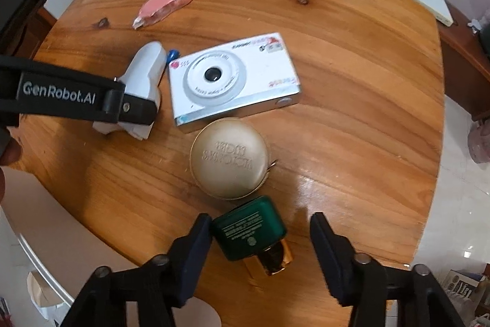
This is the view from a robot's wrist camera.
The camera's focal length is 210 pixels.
### Any idea how wide the gold round case at pixel 229,160 is?
(A) 5 centimetres
(B) 11 centimetres
(A)

### What's the camera's distance to the gold round case at pixel 229,160?
(A) 3 centimetres
(B) 13 centimetres
(C) 8 centimetres
(D) 5 centimetres
(B)

